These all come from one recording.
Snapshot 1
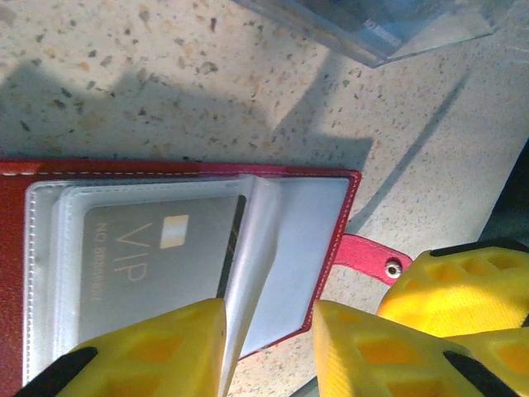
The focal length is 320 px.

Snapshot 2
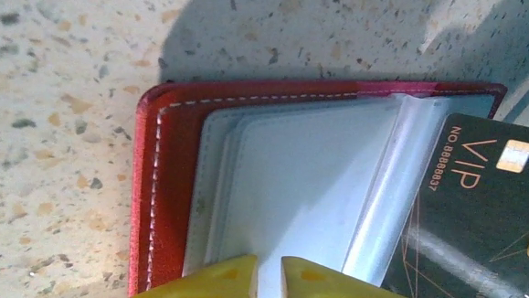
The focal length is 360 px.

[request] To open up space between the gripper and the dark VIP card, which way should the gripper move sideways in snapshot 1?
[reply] right
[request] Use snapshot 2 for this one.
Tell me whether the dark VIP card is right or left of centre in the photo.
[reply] right
